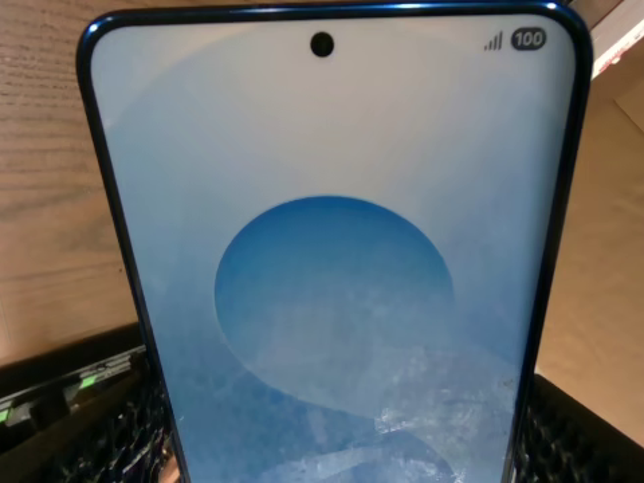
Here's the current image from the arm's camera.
Pixel (120, 366) — depth? Tell me briefly. 36.1 centimeters from the camera.
Pixel (403, 330) — depth? Tell me briefly. 7.9 centimeters from the camera.
Pixel (322, 59) — depth? Tell me briefly. 6.3 centimeters from the camera.
Pixel (102, 160) — depth? Tell me briefly. 7.2 centimeters from the camera.
Pixel (117, 267) — depth? Tell me briefly. 27.8 centimeters from the camera.
Pixel (108, 169) — depth? Tell me briefly. 7.3 centimeters from the camera.
